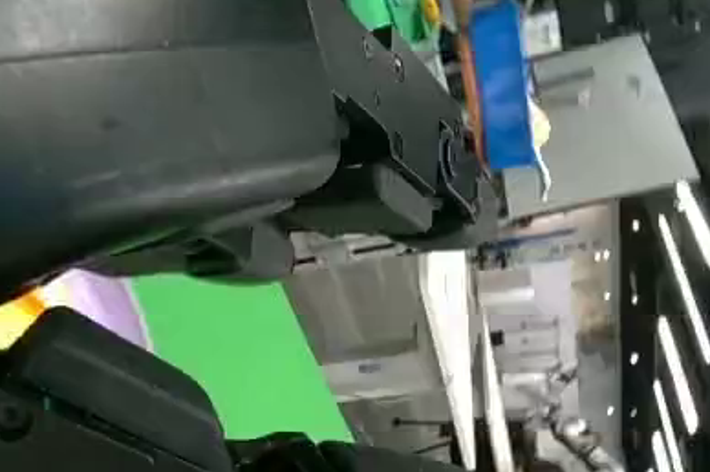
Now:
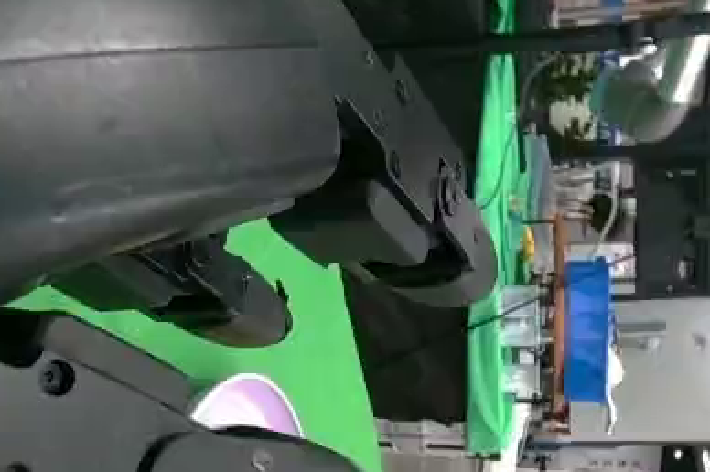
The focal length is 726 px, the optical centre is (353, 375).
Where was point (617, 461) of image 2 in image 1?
[577, 245]
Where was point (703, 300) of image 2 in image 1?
[633, 39]
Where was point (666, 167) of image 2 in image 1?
out of view
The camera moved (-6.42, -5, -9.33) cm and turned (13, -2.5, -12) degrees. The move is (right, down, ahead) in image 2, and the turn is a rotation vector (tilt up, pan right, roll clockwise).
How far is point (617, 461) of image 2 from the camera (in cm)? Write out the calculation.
In image 1: (577, 245)
Lens distortion: small
Without the rotation = (577, 245) rotated by (-13, 2.5, 12) degrees = (615, 462)
Parallax in x = 615 − 617 = -2 px, too small to triangulate
Estimated depth ≈ 642.7 cm
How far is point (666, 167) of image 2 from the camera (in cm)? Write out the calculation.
In image 1: out of view, so can't triangulate
Estimated depth ≈ 240.1 cm
